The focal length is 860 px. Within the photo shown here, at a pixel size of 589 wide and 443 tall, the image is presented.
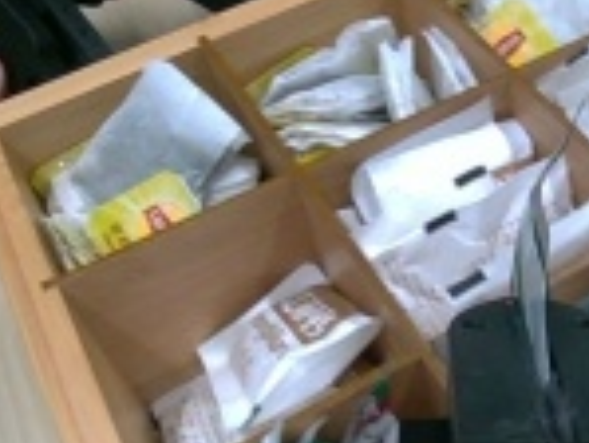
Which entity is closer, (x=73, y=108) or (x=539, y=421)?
(x=539, y=421)

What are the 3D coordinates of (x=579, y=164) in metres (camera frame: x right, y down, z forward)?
(0.079, -0.016, 0.231)

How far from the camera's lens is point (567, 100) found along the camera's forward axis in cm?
25.6

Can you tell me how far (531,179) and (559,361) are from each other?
6.08 inches

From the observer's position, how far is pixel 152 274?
0.240 m

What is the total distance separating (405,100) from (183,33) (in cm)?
7.8

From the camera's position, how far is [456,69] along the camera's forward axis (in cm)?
26.8

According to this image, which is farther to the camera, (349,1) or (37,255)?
(349,1)

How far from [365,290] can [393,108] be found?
0.069 metres

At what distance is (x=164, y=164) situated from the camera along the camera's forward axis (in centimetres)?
26.4

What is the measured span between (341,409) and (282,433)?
14 millimetres

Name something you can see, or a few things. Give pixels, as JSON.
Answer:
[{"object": "thin silvery tea packet", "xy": [531, 243]}]

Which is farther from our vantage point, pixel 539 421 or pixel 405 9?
pixel 405 9

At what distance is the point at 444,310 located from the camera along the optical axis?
0.657 feet

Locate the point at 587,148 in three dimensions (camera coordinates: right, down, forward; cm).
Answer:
(7.9, -2.0, 22.5)

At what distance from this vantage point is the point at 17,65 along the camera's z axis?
32.3cm

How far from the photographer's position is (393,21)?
0.993 feet

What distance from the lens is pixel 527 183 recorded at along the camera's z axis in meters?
0.236
